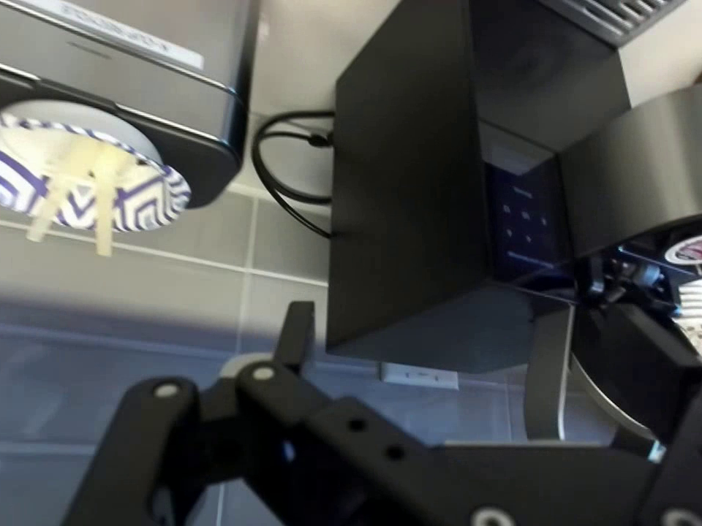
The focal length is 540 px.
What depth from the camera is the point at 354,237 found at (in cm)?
49.0

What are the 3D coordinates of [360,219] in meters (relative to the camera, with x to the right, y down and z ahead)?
(0.009, -0.039, 0.486)

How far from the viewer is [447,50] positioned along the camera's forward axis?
41.7cm

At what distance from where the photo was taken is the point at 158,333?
1.826 ft

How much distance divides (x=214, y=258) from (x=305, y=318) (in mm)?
489

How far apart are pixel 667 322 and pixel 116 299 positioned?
0.497 metres

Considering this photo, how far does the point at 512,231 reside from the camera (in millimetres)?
347

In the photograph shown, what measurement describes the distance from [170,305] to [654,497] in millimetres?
550

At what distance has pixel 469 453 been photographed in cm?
9.5

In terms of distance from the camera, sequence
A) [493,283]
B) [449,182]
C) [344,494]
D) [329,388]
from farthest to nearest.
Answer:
[329,388] > [449,182] > [493,283] > [344,494]

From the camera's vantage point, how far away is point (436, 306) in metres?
0.370

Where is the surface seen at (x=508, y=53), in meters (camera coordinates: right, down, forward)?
(0.124, -0.165, 0.421)

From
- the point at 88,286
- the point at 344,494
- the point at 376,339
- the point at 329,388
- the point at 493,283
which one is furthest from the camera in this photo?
the point at 329,388

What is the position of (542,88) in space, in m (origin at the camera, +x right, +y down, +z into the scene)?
(0.153, -0.141, 0.430)

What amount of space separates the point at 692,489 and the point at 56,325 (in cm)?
55.1

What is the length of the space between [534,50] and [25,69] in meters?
0.370

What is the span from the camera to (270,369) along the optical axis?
11.7 cm

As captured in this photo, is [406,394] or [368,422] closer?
[368,422]

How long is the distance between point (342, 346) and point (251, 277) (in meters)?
0.190

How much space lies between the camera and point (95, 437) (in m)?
0.505

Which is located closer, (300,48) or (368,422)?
(368,422)

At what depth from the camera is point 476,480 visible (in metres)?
0.076

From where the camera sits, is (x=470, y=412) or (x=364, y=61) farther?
(x=470, y=412)
